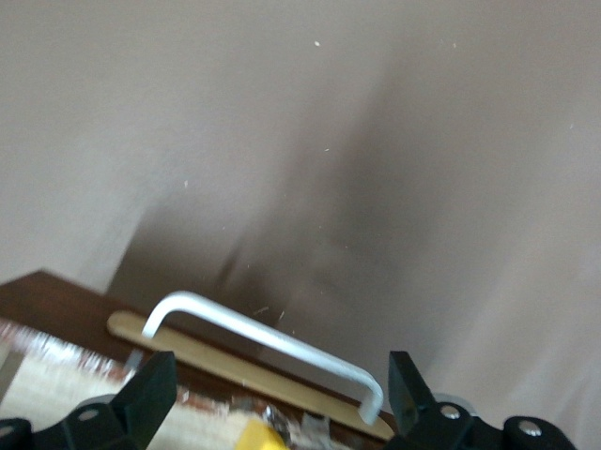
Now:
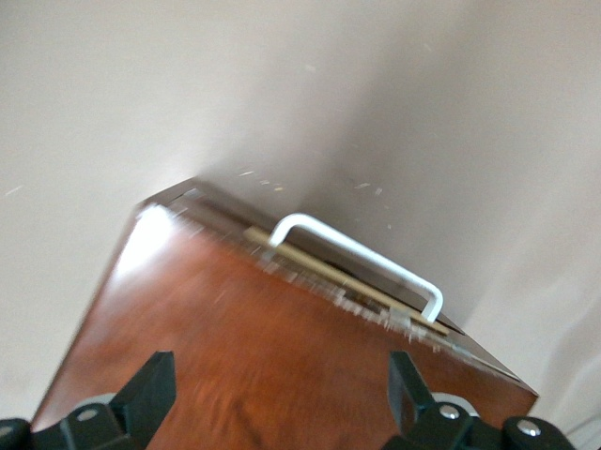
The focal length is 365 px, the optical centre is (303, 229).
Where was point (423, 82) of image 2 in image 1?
[328, 191]
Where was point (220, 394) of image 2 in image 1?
out of view
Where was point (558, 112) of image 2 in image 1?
[490, 214]
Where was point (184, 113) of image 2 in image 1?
[38, 245]
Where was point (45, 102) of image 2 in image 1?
out of view
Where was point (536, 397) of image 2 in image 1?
out of view
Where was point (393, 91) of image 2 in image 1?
[292, 203]
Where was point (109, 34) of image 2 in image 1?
out of view
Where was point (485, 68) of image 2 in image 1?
[400, 171]
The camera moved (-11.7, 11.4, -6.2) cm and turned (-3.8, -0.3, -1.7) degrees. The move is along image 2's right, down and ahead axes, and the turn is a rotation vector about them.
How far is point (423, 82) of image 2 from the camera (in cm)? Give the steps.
Match in image 1: (328, 191)
Lens distortion: small
Corrected for the turn = (328, 191) rotated by (3.8, 0.3, 1.7) degrees = (332, 167)
Shift in x = 332 - 423 = -91 px
Pixels from centre = 332 - 303 = 29 px
Depth = (focal length · move right - pixels from centre · move ahead) / shift = (365 · (-11.7) - 29 · (-6.2)) / (-91) = (-4270.5 - (-179.8)) / (-91) = -4090.7 / (-91) = 45.0 cm
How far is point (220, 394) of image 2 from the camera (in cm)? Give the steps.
Match in image 1: out of view, so can't triangulate
Depth ≈ 25.2 cm
